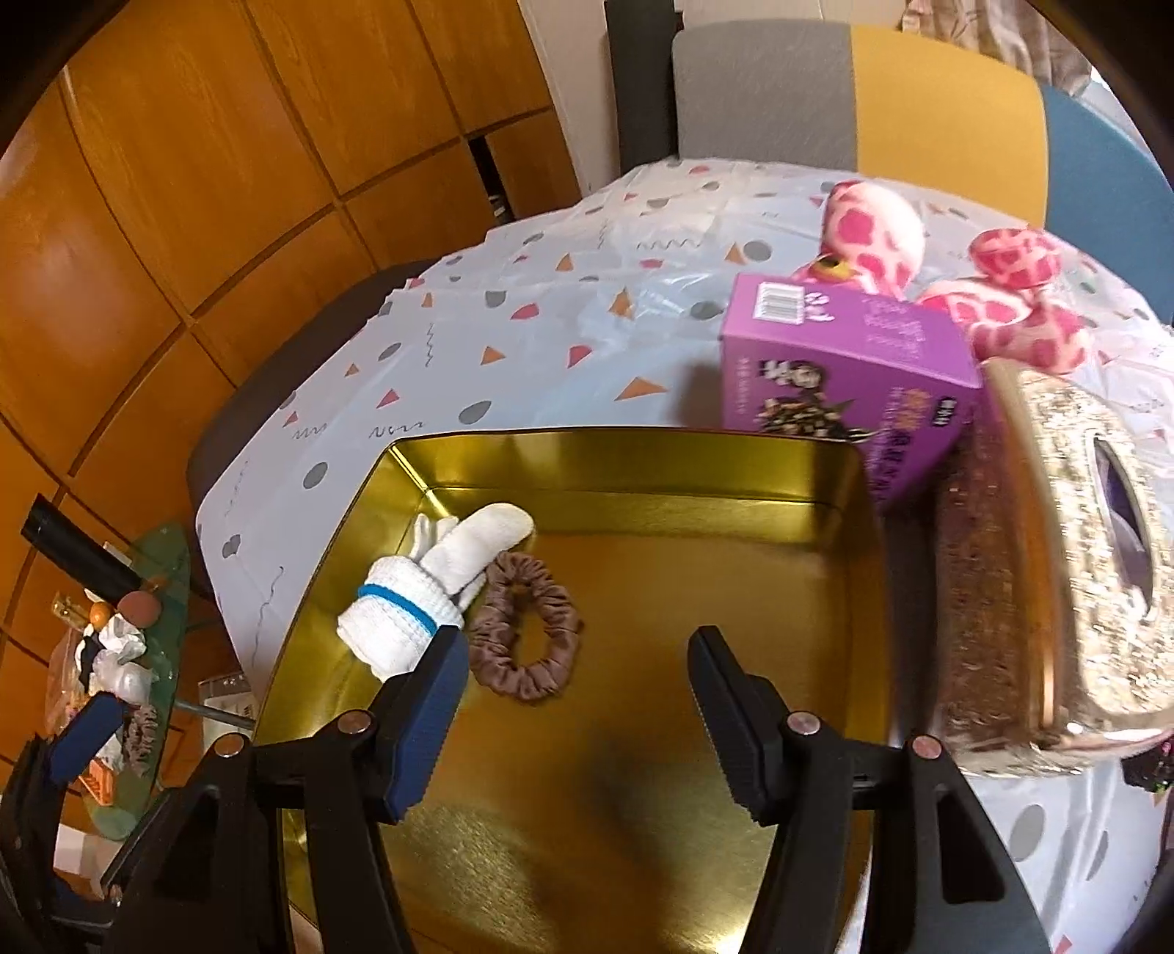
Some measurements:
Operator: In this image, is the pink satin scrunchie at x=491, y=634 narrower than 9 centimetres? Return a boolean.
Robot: True
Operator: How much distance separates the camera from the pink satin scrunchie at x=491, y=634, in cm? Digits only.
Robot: 21
